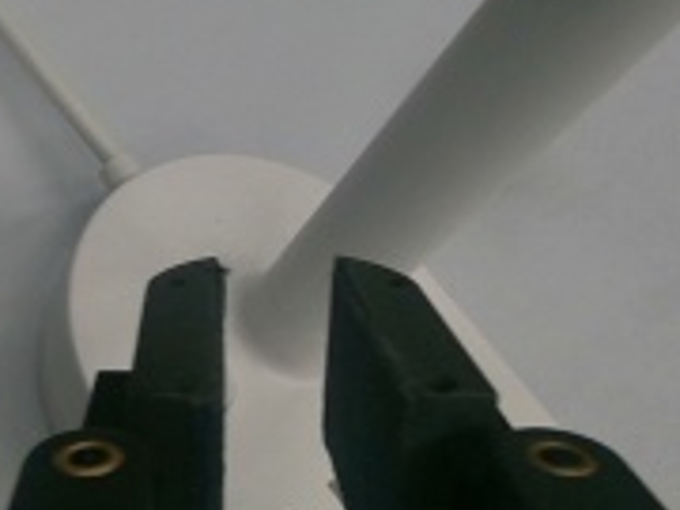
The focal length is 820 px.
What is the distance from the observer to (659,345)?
301 millimetres

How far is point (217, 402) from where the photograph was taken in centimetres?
7.7

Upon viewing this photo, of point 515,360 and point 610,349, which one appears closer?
point 515,360

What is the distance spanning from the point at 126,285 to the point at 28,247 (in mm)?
43

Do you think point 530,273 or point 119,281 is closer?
point 119,281

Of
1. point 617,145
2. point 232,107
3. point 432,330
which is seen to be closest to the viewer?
point 432,330

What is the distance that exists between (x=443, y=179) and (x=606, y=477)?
7.1 centimetres

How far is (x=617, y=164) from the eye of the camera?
0.351m

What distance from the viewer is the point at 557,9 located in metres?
0.114

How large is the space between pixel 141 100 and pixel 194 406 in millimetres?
186

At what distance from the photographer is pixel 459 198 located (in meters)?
0.139

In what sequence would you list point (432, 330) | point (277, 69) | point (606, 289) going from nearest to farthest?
point (432, 330) → point (277, 69) → point (606, 289)

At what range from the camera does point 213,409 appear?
3.00 inches

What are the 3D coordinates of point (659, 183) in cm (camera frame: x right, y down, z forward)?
(12.6, -2.9, 35.8)

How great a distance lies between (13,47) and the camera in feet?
0.722

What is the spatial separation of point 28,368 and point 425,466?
13.1 cm

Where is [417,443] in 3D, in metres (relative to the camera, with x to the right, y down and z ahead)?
(0.007, 0.018, 0.078)

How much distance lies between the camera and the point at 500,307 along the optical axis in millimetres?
273

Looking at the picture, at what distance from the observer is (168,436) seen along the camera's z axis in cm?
7.5

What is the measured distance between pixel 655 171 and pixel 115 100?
22.9cm

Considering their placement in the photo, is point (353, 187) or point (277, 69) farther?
point (277, 69)

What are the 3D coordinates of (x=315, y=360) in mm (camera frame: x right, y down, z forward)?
(-6, 23, 177)
